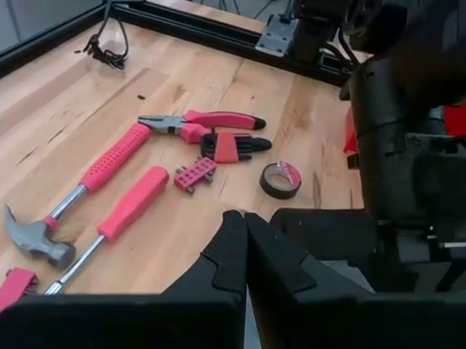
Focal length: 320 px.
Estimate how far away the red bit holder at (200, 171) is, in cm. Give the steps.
Real size ≈ 5.0 cm
Edges: (176, 185), (216, 165)
Apparent size = sqrt((216 - 176)^2 + (185 - 165)^2) = 45 px
Distance = focal length * real size / apparent size = 320 * 5.0 / 45 = 35.6 cm
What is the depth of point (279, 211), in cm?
20.2
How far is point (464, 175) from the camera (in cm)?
17.2
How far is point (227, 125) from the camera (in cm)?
39.6
